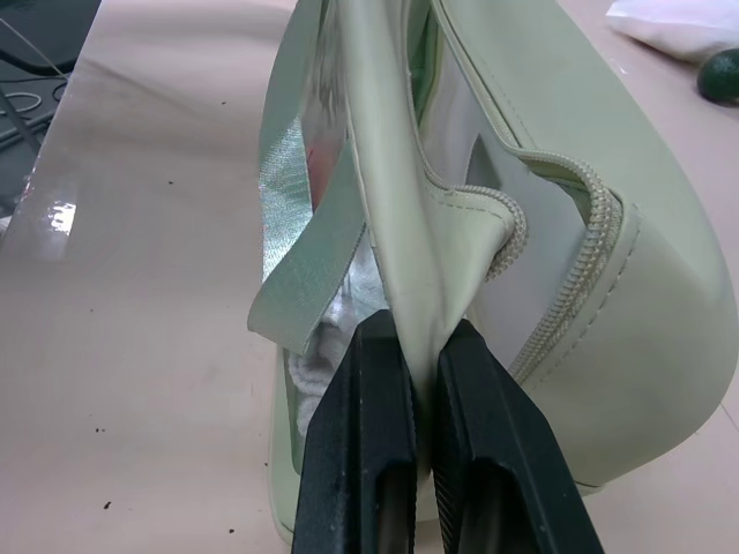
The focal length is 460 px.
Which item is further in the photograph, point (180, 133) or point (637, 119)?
point (180, 133)

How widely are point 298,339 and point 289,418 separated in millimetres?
70

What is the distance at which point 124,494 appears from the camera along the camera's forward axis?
0.556 ft

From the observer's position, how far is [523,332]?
8.8cm

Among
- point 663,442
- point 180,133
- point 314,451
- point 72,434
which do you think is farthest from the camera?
point 180,133

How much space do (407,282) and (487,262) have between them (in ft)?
0.061

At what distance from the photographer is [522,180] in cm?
10.1

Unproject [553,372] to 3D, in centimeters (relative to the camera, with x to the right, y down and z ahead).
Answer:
(3.7, 1.8, 9.0)

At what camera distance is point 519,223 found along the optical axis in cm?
9.2

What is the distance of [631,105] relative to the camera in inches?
4.52

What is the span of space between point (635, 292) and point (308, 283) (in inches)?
3.21

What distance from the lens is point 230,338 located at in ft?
0.711

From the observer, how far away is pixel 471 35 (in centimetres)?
12.5

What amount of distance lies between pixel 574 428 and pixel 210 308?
0.573ft

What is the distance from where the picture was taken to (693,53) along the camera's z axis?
54.4 centimetres

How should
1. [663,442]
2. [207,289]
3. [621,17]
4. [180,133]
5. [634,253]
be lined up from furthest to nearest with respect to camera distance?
[621,17], [180,133], [207,289], [663,442], [634,253]

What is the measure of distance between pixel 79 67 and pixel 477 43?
0.322 meters

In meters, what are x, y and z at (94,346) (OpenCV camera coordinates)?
(-0.120, 0.030, 0.201)

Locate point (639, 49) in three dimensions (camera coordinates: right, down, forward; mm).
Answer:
(353, -297, 583)

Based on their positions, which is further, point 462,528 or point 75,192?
point 75,192

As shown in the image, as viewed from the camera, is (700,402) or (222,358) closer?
(700,402)

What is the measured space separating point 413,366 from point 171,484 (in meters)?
0.147

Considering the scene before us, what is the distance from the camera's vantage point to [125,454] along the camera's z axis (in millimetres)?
178
